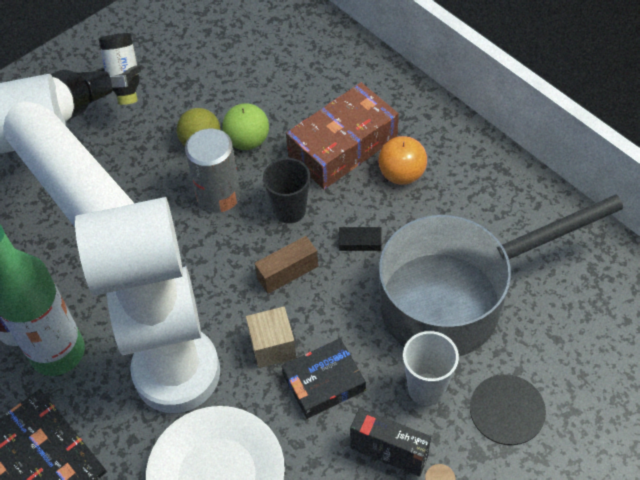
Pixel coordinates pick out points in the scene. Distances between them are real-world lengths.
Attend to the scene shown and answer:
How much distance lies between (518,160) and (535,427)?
0.431 meters

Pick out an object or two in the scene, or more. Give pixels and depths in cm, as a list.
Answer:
- box (389, 442): 117.8 cm
- block (286, 264): 135.4 cm

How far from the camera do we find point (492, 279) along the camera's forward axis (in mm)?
1361

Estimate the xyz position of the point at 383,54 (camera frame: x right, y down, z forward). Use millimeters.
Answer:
(104, -305, 1619)

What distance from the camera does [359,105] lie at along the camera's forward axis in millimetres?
1484

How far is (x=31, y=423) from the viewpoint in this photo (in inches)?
50.08

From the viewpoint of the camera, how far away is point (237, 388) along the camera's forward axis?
4.268 ft

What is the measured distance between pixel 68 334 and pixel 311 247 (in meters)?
0.346

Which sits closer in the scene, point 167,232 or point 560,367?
point 167,232

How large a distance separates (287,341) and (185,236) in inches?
10.25

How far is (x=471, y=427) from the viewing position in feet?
4.132

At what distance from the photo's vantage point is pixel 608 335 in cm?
132.4

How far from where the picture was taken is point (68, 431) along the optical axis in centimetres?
126.4

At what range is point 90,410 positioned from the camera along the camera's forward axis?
4.237 feet

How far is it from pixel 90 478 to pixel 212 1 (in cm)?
85.9

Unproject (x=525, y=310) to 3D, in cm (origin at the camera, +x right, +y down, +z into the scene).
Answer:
(28.2, 9.7, 134.9)

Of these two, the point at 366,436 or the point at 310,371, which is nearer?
the point at 366,436
